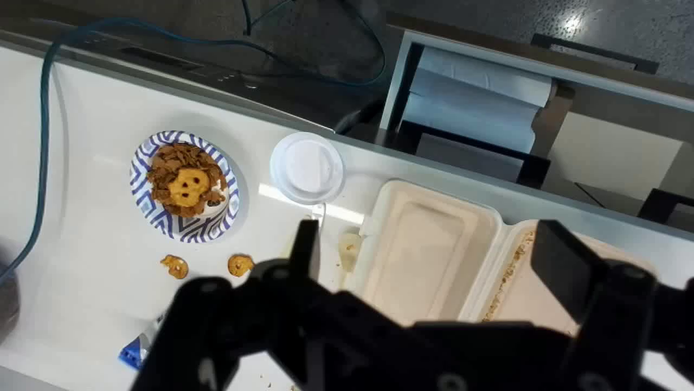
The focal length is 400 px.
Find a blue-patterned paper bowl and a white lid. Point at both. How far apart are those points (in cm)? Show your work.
Blue-patterned paper bowl: at (198, 229), depth ~ 53.6 cm
White lid: at (307, 171), depth ~ 50.4 cm
Difference in the image plane ~ 16.8 cm
Depth difference = 53.6 - 50.4 = 3.2 cm
Distance = sqrt(difference in the image plane**2 + depth difference**2) = sqrt(16.8**2 + 3.2**2) = 17.1 cm
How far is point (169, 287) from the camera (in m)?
0.611
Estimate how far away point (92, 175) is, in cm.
57.6
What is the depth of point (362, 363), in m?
0.079
